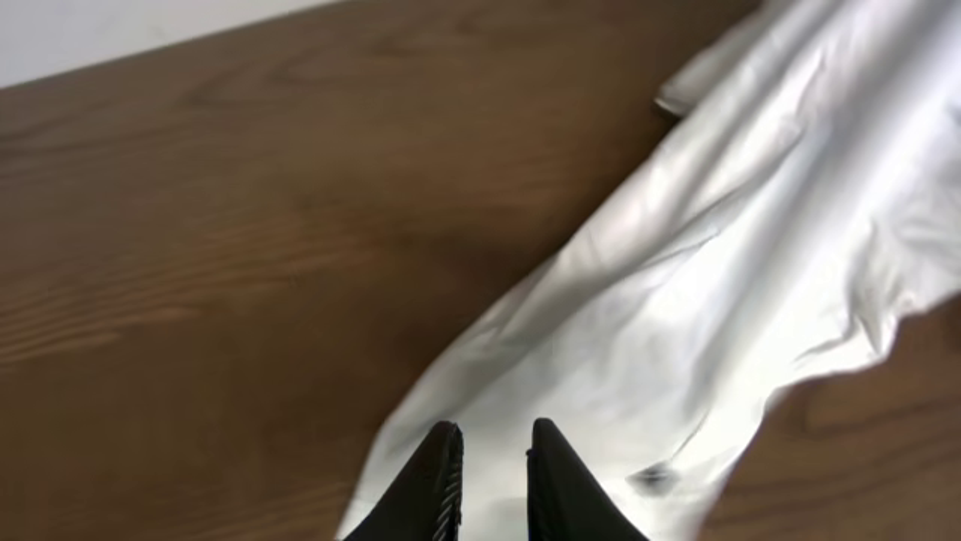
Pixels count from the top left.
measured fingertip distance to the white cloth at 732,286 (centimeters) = 32.3
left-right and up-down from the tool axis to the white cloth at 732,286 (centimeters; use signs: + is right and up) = 18.3, -9.6
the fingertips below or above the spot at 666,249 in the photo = below
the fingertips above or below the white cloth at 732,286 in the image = below
